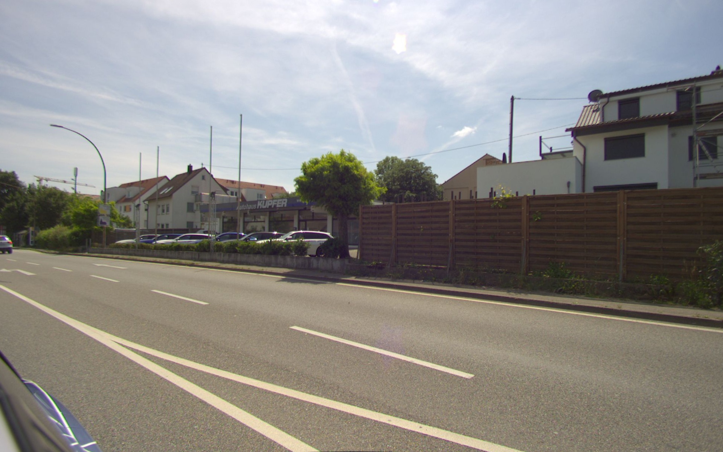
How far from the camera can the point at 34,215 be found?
57.4 meters

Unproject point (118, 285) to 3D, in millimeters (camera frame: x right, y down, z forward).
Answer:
(-7171, 1773, 11345)

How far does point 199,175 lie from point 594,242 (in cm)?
5829

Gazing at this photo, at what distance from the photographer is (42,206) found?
2253 inches

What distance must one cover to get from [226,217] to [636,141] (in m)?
32.3

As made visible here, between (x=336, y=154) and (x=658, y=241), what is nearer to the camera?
(x=658, y=241)

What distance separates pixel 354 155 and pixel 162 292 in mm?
7975

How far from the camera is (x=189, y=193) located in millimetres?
56597

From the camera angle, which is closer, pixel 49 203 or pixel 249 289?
pixel 249 289

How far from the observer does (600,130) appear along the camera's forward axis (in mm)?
19387

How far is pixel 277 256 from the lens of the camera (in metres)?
15.9

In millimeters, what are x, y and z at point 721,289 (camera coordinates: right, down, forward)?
(6365, 1098, 6538)

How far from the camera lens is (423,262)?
34.8 feet

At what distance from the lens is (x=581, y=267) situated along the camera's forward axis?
810 cm

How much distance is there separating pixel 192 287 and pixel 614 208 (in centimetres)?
1051

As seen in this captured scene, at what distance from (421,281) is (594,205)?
4352mm

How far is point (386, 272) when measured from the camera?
36.2ft

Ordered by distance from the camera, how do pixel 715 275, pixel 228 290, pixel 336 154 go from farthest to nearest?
pixel 336 154, pixel 228 290, pixel 715 275

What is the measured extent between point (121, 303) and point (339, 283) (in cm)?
532

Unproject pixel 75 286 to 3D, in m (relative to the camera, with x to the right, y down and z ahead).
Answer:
(-8.42, 1.81, 11.30)

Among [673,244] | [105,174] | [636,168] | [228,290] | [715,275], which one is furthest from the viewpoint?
[105,174]

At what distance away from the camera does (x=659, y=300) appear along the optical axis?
271 inches

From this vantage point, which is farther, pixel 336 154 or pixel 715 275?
pixel 336 154
